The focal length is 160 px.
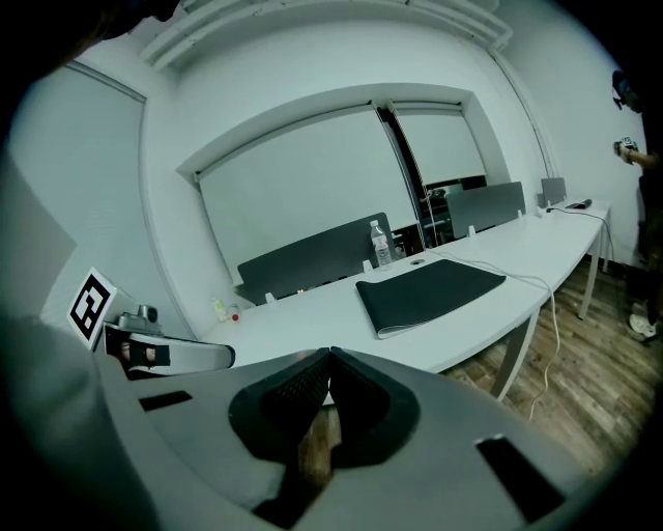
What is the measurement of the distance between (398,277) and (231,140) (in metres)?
1.195

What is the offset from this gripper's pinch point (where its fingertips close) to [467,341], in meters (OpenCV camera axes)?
(0.249, 0.076, 0.102)

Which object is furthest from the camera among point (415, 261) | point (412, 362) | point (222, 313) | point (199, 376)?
point (222, 313)

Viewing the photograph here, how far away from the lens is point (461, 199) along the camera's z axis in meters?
0.659

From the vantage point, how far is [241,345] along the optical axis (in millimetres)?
459

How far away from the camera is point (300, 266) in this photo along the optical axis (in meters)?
0.756

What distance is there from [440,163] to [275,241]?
1269mm

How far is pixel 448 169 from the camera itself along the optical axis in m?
0.869

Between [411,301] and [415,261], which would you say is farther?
[415,261]

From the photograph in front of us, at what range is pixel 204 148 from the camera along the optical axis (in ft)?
2.149

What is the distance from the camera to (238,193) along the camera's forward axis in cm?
84.3

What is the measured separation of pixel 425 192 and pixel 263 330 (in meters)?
1.219

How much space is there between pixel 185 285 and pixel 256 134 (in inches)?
38.23

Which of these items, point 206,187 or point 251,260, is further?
point 206,187

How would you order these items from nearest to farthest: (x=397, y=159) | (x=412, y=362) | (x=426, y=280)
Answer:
(x=412, y=362)
(x=426, y=280)
(x=397, y=159)

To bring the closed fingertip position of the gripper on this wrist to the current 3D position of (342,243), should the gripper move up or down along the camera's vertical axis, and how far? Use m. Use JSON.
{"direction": "up", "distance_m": 0.171}

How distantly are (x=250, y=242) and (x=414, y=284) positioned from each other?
2.992 ft

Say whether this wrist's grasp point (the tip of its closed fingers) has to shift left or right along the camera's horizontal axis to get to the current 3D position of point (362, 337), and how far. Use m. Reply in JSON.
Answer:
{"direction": "right", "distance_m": 0.081}

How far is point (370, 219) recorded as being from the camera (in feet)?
2.293

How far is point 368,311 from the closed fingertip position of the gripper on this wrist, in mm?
323

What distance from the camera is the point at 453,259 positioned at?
53.1 cm

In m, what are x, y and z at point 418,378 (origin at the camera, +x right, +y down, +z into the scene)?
(0.044, 0.054, 0.063)

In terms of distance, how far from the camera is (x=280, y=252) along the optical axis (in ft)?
2.426

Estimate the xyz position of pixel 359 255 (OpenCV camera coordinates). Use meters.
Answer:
(0.144, -0.061, 0.742)

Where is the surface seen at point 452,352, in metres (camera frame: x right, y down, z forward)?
(0.206, 0.141, 0.207)

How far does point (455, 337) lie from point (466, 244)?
63.0 centimetres
